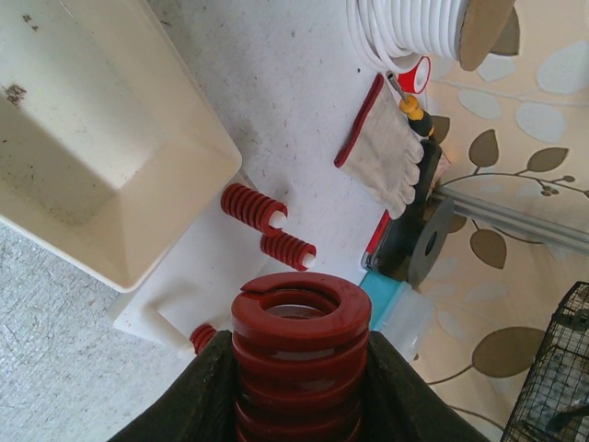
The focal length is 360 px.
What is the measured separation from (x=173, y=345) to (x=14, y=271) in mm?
112

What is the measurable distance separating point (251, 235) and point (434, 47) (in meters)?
0.271

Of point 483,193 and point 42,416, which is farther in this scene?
point 483,193

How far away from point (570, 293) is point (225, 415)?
744 mm

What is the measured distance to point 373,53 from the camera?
1.352 ft

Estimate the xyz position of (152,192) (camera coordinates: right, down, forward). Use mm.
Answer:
(-99, -22, 239)

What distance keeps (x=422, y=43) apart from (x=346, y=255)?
1.077 feet

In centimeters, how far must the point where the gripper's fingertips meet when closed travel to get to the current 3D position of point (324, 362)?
2.3

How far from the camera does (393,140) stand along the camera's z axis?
531 mm

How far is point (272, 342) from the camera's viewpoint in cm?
7.3

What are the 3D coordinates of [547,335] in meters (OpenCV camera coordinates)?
(0.423, 0.189, 0.608)

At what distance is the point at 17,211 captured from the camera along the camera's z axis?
0.559ft

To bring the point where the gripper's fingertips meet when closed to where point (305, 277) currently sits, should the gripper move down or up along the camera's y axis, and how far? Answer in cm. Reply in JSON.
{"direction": "up", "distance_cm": 1.9}

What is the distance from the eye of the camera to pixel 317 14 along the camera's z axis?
34.0cm

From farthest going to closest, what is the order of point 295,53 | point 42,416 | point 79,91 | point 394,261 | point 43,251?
point 394,261, point 295,53, point 42,416, point 43,251, point 79,91

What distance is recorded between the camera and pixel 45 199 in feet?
0.703

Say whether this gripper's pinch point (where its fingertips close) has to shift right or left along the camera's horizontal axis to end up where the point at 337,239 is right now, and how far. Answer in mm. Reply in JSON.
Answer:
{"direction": "right", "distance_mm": 55}

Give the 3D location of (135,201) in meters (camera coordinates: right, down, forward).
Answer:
(-0.111, -0.016, 0.240)

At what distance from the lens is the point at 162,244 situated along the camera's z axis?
21.6cm

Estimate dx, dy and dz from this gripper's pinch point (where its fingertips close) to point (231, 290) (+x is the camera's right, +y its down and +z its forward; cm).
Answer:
(-7.1, 3.3, 27.2)

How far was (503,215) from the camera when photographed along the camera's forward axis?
0.796m

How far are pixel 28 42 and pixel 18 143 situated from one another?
0.171 ft

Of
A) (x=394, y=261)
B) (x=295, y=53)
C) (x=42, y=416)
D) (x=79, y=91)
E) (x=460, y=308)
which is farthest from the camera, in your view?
(x=460, y=308)

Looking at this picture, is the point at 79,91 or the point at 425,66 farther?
the point at 425,66

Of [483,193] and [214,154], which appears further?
[483,193]

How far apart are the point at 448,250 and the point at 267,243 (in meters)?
0.595

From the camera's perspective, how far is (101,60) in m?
0.212
